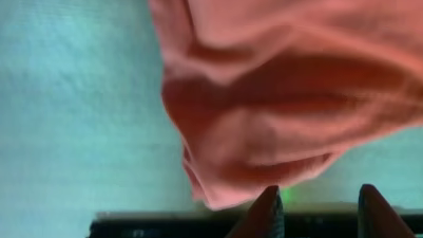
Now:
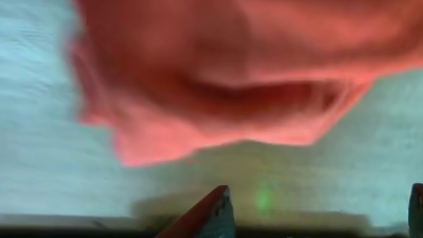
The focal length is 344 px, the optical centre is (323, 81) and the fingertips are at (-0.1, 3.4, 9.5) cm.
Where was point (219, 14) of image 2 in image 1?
[259, 129]
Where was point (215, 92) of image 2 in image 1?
[259, 168]
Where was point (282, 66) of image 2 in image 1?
[296, 151]
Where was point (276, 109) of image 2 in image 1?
[294, 171]
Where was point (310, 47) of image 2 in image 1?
[312, 139]
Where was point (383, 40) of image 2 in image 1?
[357, 128]
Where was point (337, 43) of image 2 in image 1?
[328, 135]
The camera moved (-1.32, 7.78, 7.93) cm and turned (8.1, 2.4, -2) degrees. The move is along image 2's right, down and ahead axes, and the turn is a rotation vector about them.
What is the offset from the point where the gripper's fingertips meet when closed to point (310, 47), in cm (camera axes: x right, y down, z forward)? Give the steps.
Match in image 1: (312, 139)
Lens distortion: small
Without the rotation = (312, 139) rotated by (-8.1, -2.4, 2) degrees = (294, 190)
Shift in y = 190 − 47 = 143 px
Pixels from centre = 190 − 81 = 109 px
Depth = (focal length × move down − pixels from centre × move ahead) ÷ shift = (344 × 7.78 − 109 × 7.93) ÷ 143 = (2676.32 − 864.37) ÷ 143 = 1811.95 ÷ 143 = 12.7 cm
Right of the camera = (x − centre x) × depth ÷ focal length = (310 − 323) × 12.7 ÷ 344 = -0.5 cm
Down from the camera = (y − centre y) × depth ÷ focal length = (47 − 81) × 12.7 ÷ 344 = -1.3 cm
From the fingertips = (right, down, depth) − fingertips = (-0.5, -1.3, 12.7) − (-0.1, 3.4, 9.5) = (-0.4, -4.7, 3.2) cm
Between the fingers? no
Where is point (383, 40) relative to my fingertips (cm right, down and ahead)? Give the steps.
Match in image 1: (357, 128)
Lens distortion: small
Without the rotation = (357, 128) rotated by (-8.1, -2.4, 2) degrees = (341, 180)
Shift in y = 180 − 40 = 140 px
Pixels from centre = 180 − 81 = 99 px
Depth = (focal length × move down − pixels from centre × move ahead) ÷ shift = (344 × 7.78 − 99 × 7.93) ÷ 140 = (2676.32 − 785.07) ÷ 140 = 1891.25 ÷ 140 = 13.5 cm
Right of the camera = (x − centre x) × depth ÷ focal length = (383 − 323) × 13.5 ÷ 344 = 2.4 cm
Down from the camera = (y − centre y) × depth ÷ focal length = (40 − 81) × 13.5 ÷ 344 = -1.6 cm
From the fingertips = (right, down, depth) − fingertips = (2.4, -1.6, 13.5) − (-0.1, 3.4, 9.5) = (2.5, -5.0, 4.0) cm
Between the fingers? no
